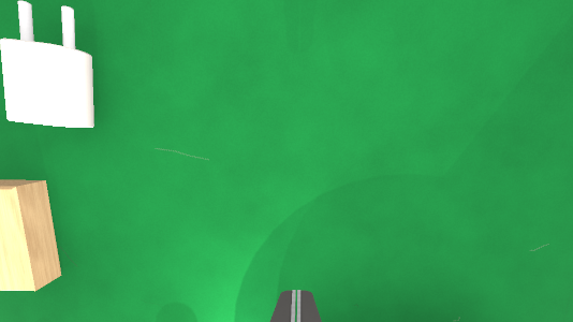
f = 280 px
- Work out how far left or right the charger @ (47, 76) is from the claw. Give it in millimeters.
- 107 mm left
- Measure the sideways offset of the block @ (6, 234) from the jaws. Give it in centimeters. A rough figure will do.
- 14 cm left
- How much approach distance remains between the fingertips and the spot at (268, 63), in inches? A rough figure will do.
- 2 in
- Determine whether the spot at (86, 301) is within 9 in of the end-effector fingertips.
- yes
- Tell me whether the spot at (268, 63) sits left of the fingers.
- yes
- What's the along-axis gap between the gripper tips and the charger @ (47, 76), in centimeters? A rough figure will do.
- 3 cm
